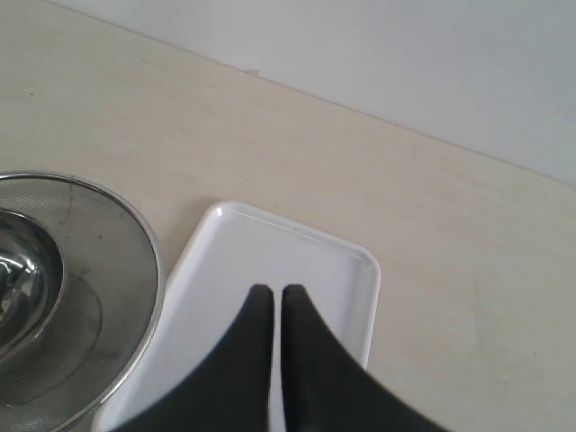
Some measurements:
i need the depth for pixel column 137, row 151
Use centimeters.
about 51.4 centimeters

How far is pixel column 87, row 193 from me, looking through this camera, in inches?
about 15.1 inches

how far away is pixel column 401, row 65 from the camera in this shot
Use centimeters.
about 57.0 centimeters

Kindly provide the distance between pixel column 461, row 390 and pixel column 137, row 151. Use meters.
about 0.417 meters

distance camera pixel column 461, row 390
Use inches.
about 16.2 inches

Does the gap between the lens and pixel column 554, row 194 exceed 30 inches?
nope

